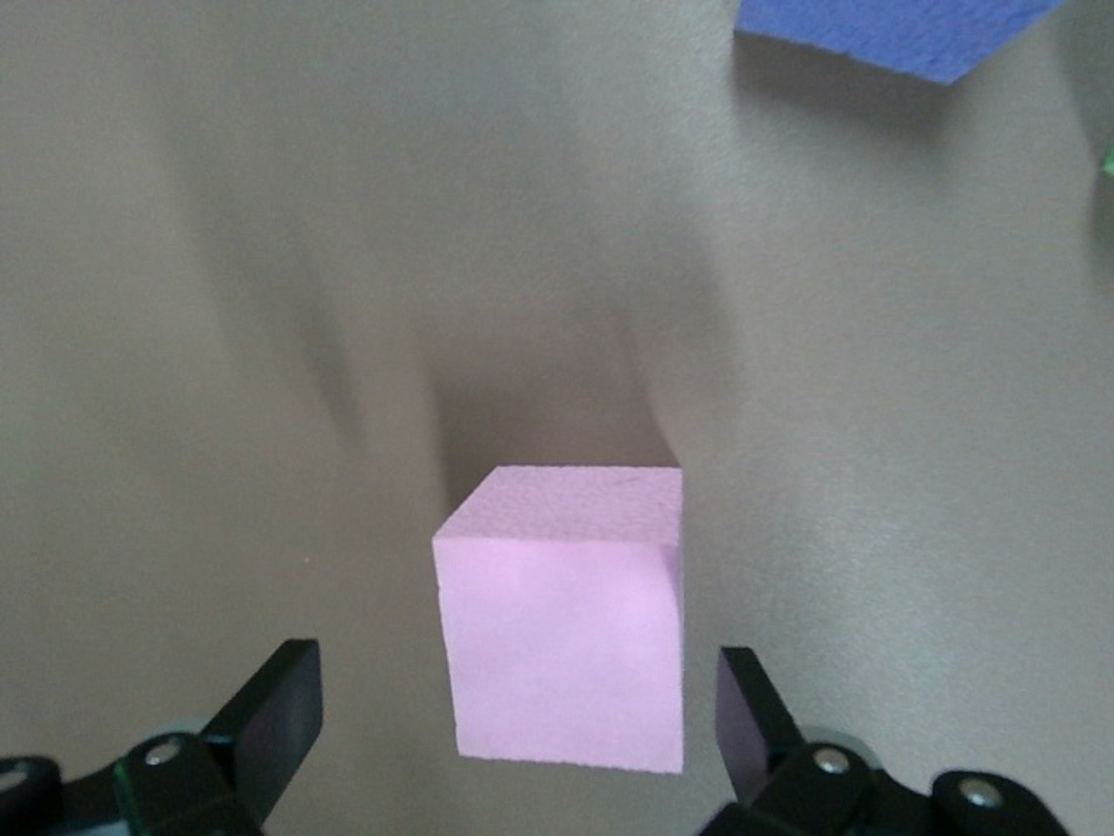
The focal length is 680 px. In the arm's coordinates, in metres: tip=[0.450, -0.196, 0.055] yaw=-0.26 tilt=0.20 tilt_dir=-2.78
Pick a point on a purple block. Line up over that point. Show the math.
Purple block: at (888, 30)
Where the gripper would land: (524, 670)
Error right in the picture ~ 0.085 m
Error up in the picture ~ 0.151 m
Picture right, in the arm's axes = (cos(yaw), sin(yaw)) = (cos(-0.26), sin(-0.26)) = (0.966, -0.257)
Picture up, in the arm's axes = (-sin(yaw), cos(yaw)) = (0.257, 0.966)
Move = error right * picture right + error up * picture up = 0.085 * (0.966, -0.257) + 0.151 * (0.257, 0.966) = (0.121, 0.124) m
Target = tip + move = (0.450, -0.196) + (0.121, 0.124) = (0.571, -0.072) m
Length of the move = sqrt(0.121**2 + 0.124**2) = 0.173 m
Already lined up (within 0.02 m)? 0.173 >= 0.02, so no
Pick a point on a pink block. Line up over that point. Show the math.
Pink block: at (561, 643)
Where the gripper would land: (524, 670)
Error right in the picture ~ 0.010 m
Error up in the picture ~ 0.008 m
Picture right, in the arm's axes = (cos(yaw), sin(yaw)) = (cos(-0.26), sin(-0.26)) = (0.966, -0.257)
Picture up, in the arm's axes = (-sin(yaw), cos(yaw)) = (0.257, 0.966)
Move = error right * picture right + error up * picture up = 0.010 * (0.966, -0.257) + 0.008 * (0.257, 0.966) = (0.012, 0.005) m
Target = tip + move = (0.450, -0.196) + (0.012, 0.005) = (0.462, -0.191) m
Length of the move = sqrt(0.012**2 + 0.005**2) = 0.013 m
Already lined up (within 0.02 m)? 0.013 < 0.02, so yes
